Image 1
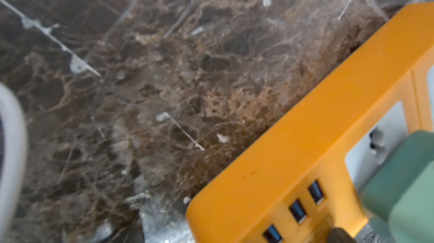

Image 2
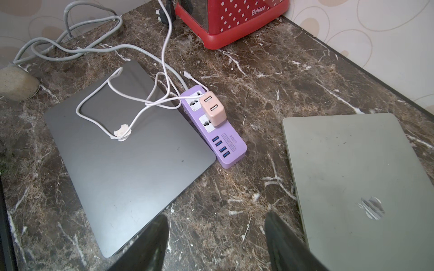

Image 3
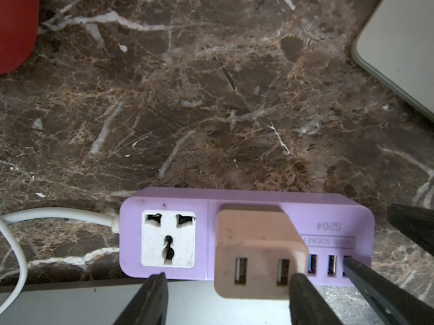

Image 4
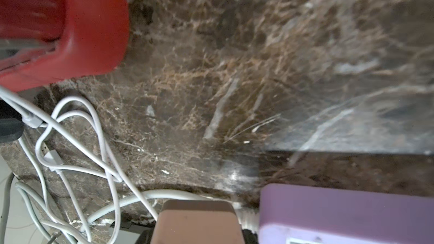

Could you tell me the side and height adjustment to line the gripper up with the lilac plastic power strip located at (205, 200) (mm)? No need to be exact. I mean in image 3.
Left by 12 millimeters; up by 1 millimeter

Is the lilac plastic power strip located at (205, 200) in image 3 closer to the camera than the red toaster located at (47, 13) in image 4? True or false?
False

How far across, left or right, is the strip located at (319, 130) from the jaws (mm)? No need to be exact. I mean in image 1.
Right by 34 millimeters

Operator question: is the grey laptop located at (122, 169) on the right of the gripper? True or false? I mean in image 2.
False

